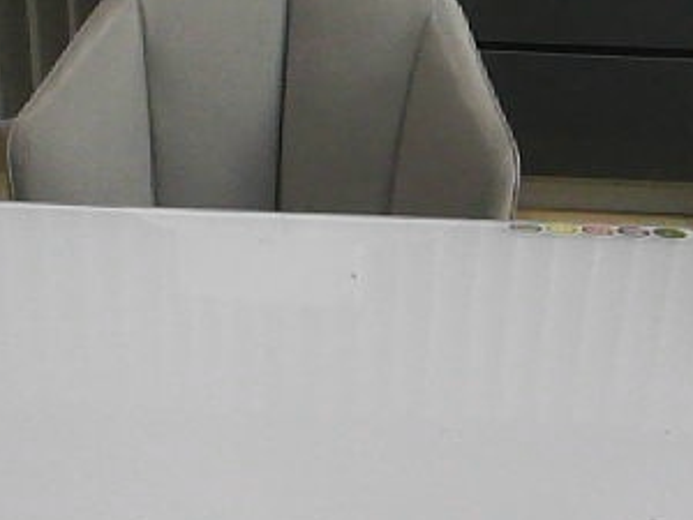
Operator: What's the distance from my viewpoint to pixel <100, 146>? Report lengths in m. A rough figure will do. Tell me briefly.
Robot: The distance from the camera to pixel <100, 146> is 1.12 m.
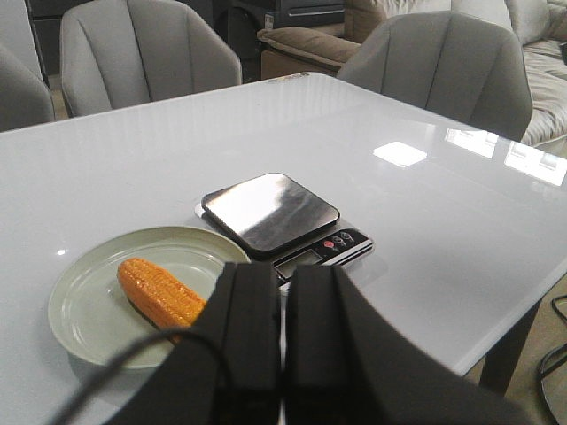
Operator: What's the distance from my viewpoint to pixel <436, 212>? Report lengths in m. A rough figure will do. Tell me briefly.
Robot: The distance from the camera to pixel <436, 212> is 0.63 m.
